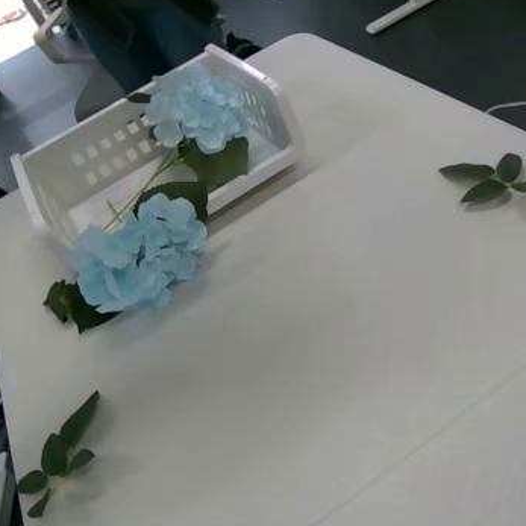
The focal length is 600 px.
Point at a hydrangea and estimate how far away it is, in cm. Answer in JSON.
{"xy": [141, 263], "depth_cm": 71.4}
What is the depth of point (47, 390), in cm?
70.6
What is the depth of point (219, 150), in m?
0.81
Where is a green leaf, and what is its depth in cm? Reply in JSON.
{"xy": [78, 425], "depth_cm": 64.6}
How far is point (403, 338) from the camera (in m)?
0.60
